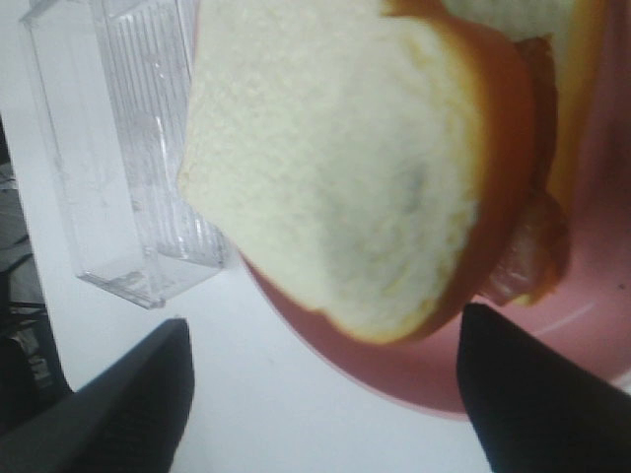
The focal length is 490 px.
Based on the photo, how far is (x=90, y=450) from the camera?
70 millimetres

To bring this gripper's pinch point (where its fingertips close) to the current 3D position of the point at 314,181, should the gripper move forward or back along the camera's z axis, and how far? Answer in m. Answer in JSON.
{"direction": "forward", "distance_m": 0.030}

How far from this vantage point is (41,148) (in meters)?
0.529

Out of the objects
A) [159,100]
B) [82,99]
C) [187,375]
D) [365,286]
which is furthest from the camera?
[82,99]

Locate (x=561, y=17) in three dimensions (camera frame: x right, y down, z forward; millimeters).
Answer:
(58, -48, 119)

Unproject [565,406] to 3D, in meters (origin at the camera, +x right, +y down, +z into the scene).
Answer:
(0.038, 0.029, 0.076)

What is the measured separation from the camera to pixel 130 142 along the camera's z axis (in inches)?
14.13

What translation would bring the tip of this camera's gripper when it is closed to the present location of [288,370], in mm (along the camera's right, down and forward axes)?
(-16, 55, 162)

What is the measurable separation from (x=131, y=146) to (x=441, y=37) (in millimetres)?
296

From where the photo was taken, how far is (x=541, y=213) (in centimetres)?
13.2

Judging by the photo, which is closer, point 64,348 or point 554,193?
point 554,193

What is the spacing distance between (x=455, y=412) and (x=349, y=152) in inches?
3.66

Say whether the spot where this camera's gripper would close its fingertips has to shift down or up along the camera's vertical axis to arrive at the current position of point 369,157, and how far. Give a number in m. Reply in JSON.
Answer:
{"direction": "up", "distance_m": 0.048}

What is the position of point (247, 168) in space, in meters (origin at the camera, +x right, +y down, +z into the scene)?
(-0.024, -0.017, 0.171)

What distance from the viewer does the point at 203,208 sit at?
199 mm

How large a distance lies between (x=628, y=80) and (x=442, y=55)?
0.054 meters

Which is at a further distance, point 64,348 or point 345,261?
point 64,348

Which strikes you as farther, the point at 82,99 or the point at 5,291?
the point at 5,291

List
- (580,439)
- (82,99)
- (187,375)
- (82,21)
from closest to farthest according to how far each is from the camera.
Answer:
(580,439) < (187,375) < (82,21) < (82,99)

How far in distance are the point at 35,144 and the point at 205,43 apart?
18.24 inches

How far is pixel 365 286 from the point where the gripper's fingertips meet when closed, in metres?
0.031

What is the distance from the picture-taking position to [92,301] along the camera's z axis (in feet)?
1.723

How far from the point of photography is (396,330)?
0.460ft

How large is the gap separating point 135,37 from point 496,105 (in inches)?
10.75

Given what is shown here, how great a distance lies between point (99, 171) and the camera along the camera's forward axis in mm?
401

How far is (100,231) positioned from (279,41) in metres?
0.310

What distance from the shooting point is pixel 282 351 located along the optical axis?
0.928ft
